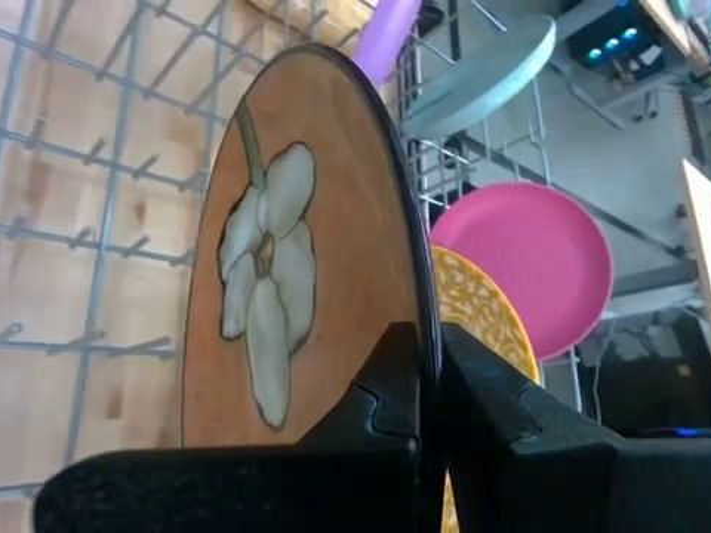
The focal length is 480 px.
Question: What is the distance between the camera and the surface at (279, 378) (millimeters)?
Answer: That's 167 millimeters.

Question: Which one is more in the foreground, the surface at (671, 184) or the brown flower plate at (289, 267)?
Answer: The brown flower plate at (289, 267) is closer.

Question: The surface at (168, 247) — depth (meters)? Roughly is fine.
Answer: The surface at (168, 247) sits about 0.39 meters away.

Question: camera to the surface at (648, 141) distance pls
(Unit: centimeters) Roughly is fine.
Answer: 356 centimeters from the camera.

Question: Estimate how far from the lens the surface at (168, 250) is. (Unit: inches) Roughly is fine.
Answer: Approximately 16 inches.

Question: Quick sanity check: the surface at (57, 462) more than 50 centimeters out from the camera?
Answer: No.

